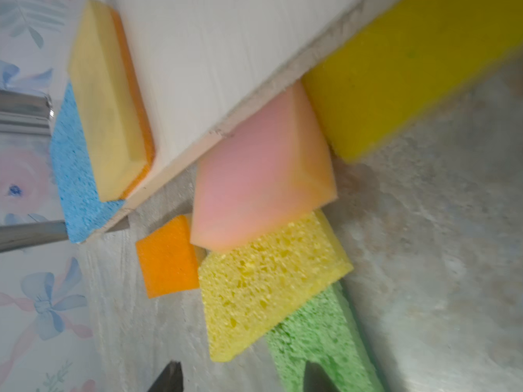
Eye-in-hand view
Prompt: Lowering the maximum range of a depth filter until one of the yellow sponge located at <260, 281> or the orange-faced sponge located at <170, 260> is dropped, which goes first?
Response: the orange-faced sponge

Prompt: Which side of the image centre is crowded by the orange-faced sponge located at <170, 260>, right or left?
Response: left

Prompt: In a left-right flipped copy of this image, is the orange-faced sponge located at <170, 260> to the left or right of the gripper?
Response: right

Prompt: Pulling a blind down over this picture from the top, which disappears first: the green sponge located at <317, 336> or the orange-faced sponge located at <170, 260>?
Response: the orange-faced sponge

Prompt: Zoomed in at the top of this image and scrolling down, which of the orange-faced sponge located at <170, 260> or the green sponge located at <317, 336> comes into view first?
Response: the orange-faced sponge

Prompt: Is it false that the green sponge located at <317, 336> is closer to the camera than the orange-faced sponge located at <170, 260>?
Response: no

